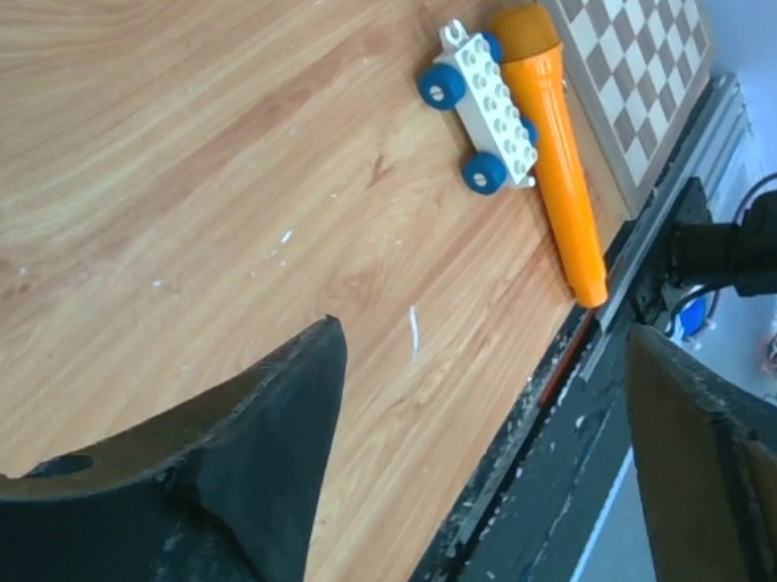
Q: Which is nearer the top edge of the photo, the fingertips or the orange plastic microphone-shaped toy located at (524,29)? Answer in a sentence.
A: The orange plastic microphone-shaped toy located at (524,29) is closer to the top edge than the fingertips.
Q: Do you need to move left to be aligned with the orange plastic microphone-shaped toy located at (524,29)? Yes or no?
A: no
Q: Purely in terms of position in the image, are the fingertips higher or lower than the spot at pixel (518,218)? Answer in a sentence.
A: In the image, the fingertips appear lower than the spot at pixel (518,218).
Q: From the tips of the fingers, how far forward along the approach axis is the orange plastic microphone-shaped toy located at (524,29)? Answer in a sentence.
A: Along the tool axis, the orange plastic microphone-shaped toy located at (524,29) sits beyond the tool tip by 0.320 metres.
